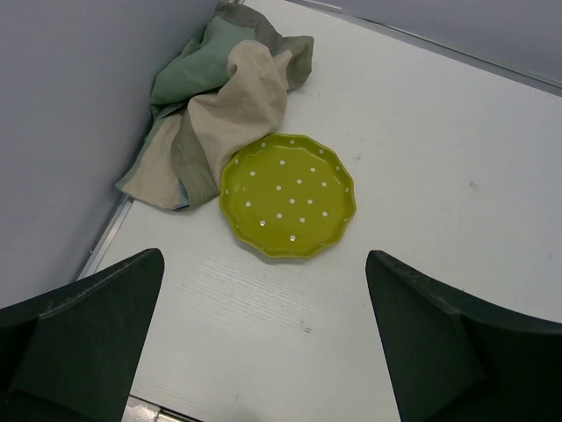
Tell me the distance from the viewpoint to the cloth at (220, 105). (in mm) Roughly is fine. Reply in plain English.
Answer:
469 mm from the camera.
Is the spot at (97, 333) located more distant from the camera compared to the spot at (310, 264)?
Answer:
No
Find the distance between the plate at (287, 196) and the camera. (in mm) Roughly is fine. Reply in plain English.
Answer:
498 mm.
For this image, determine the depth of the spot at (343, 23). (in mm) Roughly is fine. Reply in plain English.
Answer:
It's roughly 641 mm from the lens.
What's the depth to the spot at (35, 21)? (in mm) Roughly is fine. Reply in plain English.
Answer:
Its depth is about 290 mm.
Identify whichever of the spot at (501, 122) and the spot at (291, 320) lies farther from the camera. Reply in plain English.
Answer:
Looks like the spot at (501, 122).
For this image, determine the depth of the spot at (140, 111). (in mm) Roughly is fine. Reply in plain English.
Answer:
It's 500 mm away.
